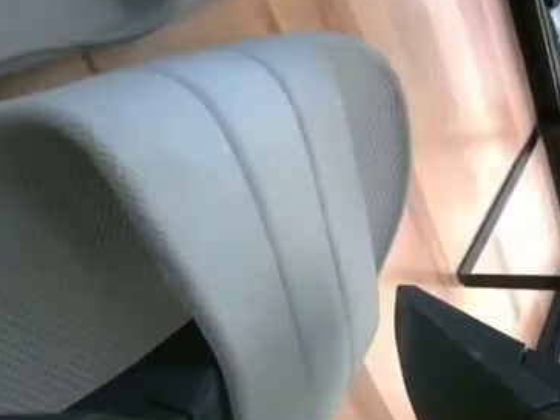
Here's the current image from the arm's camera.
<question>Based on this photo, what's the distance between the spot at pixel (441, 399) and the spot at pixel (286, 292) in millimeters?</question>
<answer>Roughly 31 millimeters.</answer>
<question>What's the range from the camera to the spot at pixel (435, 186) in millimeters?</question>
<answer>311 millimeters.</answer>
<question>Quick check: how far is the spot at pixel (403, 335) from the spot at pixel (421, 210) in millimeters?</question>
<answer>It's about 207 millimeters.</answer>
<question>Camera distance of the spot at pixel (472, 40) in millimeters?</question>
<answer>Estimated at 358 millimeters.</answer>
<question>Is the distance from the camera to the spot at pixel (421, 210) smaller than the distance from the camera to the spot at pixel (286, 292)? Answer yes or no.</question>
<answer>No.</answer>
